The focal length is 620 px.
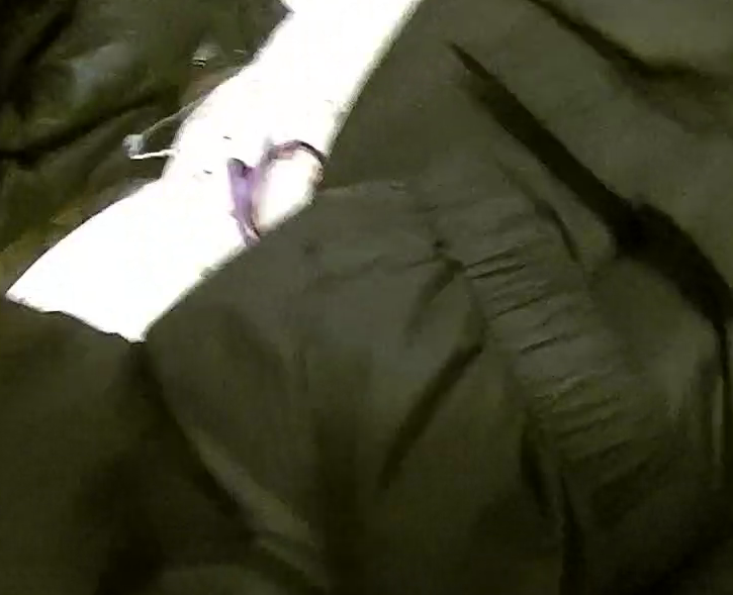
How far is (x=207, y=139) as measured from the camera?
337 millimetres

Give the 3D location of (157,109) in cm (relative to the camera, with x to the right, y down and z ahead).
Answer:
(-12.7, -11.7, 35.1)

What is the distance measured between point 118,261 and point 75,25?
18.4cm

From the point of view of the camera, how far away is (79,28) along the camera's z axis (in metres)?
0.341

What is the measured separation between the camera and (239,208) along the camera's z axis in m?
0.289

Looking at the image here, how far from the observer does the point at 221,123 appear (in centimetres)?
33.8

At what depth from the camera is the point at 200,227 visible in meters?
0.298

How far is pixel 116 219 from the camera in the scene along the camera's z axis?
0.326 m

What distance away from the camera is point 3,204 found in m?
0.332

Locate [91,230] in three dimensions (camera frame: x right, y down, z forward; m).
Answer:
(-0.155, -0.044, 0.328)

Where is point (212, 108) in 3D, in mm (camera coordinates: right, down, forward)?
(-91, -114, 349)

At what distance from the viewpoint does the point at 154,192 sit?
0.341m

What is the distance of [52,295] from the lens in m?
0.283
